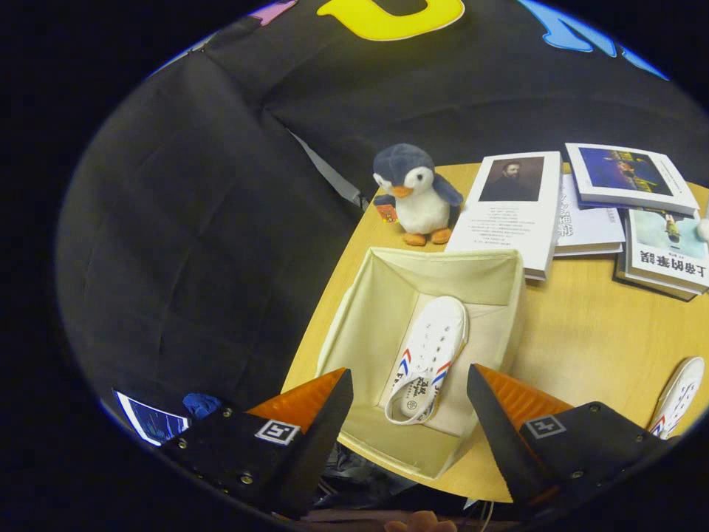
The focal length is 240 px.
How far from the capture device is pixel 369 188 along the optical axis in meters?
1.042

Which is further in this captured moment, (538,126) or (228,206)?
(228,206)

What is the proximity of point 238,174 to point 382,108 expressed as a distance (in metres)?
0.552

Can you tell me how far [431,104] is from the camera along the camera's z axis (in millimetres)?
491

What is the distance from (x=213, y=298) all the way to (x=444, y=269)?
80.7 centimetres

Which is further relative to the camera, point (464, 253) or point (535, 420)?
point (464, 253)

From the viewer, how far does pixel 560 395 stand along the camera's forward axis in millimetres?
190

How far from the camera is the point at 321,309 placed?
2.074ft

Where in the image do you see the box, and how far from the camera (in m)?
(493, 267), 0.222 m

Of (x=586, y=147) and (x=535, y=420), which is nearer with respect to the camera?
(x=535, y=420)

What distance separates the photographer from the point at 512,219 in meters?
0.298

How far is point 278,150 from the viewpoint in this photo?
0.837 metres

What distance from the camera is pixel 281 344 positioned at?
0.968 m

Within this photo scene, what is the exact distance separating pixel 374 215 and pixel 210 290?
0.638 metres

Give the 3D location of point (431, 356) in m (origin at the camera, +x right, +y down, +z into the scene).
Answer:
(0.110, 0.156, 0.326)

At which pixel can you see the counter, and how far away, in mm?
(586, 332), 208 mm

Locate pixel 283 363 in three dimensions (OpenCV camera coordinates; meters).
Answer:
(-0.337, 0.482, 0.977)

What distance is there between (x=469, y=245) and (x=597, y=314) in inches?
9.50

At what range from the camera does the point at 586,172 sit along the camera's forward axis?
0.220 metres
